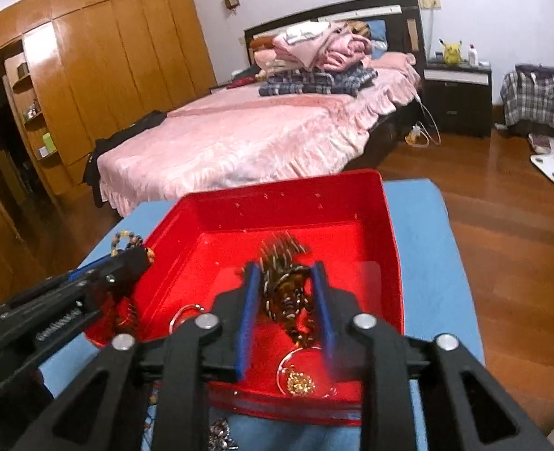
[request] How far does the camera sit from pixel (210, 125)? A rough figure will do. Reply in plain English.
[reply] Somewhere near 115 centimetres.
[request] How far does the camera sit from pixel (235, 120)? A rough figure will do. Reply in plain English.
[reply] Somewhere near 111 centimetres.
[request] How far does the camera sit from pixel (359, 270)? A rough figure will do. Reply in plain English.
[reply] Somewhere near 27 centimetres.
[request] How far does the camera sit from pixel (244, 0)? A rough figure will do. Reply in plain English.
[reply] Somewhere near 227 centimetres.
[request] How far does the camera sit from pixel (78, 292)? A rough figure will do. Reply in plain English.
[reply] Somewhere near 9 centimetres.
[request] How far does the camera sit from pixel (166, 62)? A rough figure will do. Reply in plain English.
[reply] Somewhere near 282 centimetres.
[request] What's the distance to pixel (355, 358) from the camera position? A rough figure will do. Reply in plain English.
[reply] It's roughly 7 centimetres from the lens.
